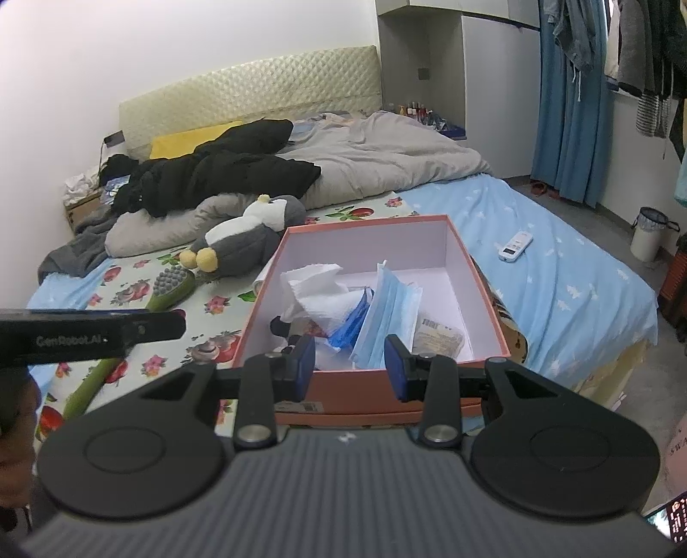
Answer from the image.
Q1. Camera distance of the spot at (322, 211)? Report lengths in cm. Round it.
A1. It's 91 cm away.

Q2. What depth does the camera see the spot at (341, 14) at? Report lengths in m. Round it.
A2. Its depth is about 1.69 m.

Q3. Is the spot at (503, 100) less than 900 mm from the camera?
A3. no

